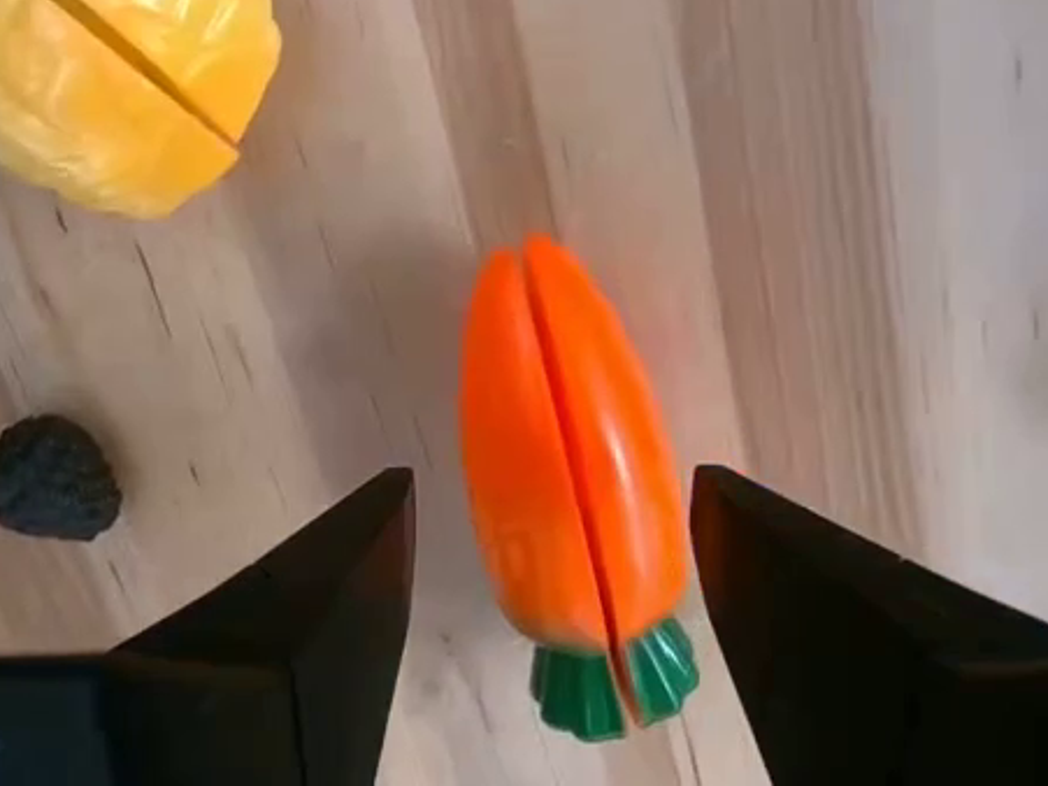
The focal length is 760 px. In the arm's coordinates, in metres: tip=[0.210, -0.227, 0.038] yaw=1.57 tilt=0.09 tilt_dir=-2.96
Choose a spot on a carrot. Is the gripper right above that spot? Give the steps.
Carrot: at (572, 489)
Spot straight below the gripper: (558, 464)
Error right in the picture ≈ 0.003 m
Error up in the picture ≈ -0.004 m
Picture right, in the arm's axes = (cos(yaw), sin(yaw)) = (cos(1.57), sin(1.57)) = (0.001, 1.000)
Picture up, in the arm's axes = (-sin(yaw), cos(yaw)) = (-1.000, 0.001)
Move = error right · picture right + error up · picture up = 0.003 · (0.001, 1.000) + (-0.004) · (-1.000, 0.001) = (0.004, 0.003) m
Target = tip + move = (0.210, -0.227) + (0.004, 0.003) = (0.214, -0.224) m
Length of the move = √(0.004² + 0.003²) = 0.005 m
Lined up (within 0.02 m)? 0.005 < 0.02, so yes
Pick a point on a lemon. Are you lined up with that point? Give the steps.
Lemon: at (82, 63)
Spot straight below the gripper: (558, 464)
Error right in the picture ≈ -0.062 m
Error up in the picture ≈ 0.059 m
Picture right, in the arm's axes = (cos(yaw), sin(yaw)) = (cos(1.57), sin(1.57)) = (0.001, 1.000)
Picture up, in the arm's axes = (-sin(yaw), cos(yaw)) = (-1.000, 0.001)
Move = error right · picture right + error up · picture up = -0.062 · (0.001, 1.000) + 0.059 · (-1.000, 0.001) = (-0.059, -0.062) m
Target = tip + move = (0.210, -0.227) + (-0.059, -0.062) = (0.151, -0.289) m
Length of the move = √((-0.059)² + (-0.062)²) = 0.086 m
Lined up (within 0.02 m)? 0.086 ≥ 0.02, so no
